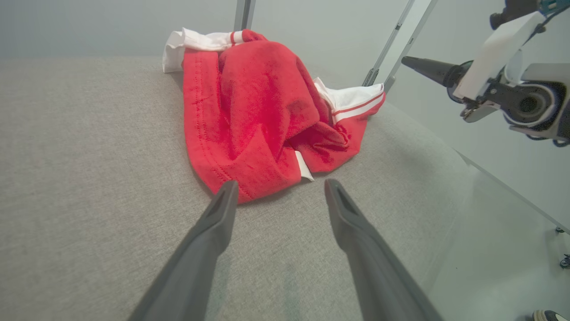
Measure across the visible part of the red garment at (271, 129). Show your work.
True size ~ 17.4 cm
Opposite edges: (183, 86), (341, 164)
Size in the image = sqrt((341 - 183)**2 + (164 - 86)**2) = 176 px
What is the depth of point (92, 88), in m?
0.221
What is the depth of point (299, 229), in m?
0.176
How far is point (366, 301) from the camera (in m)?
0.062
